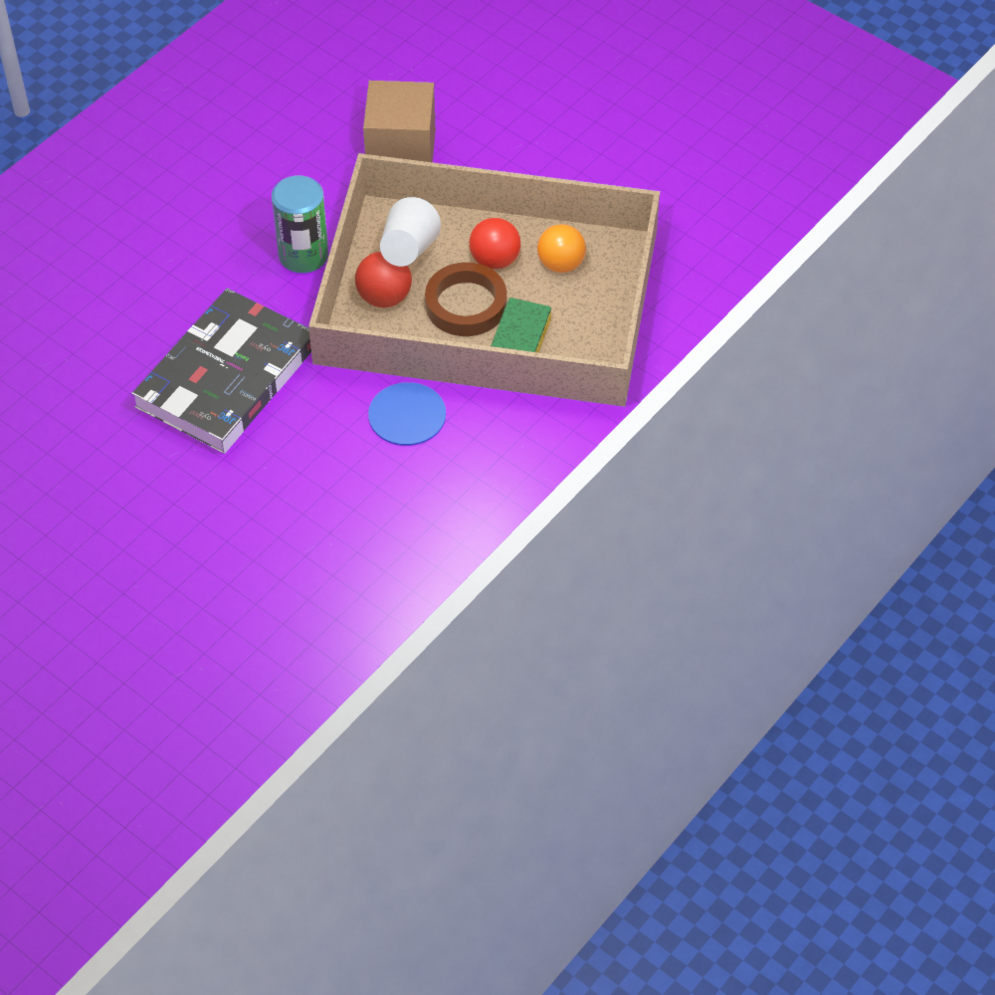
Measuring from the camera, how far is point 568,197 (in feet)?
9.894

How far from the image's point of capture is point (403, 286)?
9.595 ft

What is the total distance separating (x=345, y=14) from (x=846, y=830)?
138.0 centimetres

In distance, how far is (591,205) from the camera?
3020mm

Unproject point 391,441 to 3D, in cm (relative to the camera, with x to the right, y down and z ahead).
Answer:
(-13.1, -6.9, 284.1)

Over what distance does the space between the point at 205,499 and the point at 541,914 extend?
27.54 inches

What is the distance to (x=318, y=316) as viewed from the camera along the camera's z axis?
287.6 centimetres

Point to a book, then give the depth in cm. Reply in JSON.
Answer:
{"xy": [224, 370], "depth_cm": 287.4}

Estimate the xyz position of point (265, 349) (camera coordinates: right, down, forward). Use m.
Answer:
(-0.292, -0.186, 2.893)

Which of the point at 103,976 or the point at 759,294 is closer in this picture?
the point at 103,976

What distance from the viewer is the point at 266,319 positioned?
9.586 feet

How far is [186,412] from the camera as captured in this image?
2.836 meters

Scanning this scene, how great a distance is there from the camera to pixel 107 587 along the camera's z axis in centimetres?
272.1

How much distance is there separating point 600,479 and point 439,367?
2.070 ft

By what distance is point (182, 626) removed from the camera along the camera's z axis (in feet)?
8.823

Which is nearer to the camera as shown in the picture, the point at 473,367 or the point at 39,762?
the point at 39,762

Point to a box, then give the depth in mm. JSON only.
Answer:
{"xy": [400, 119], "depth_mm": 3039}

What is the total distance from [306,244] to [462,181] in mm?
229
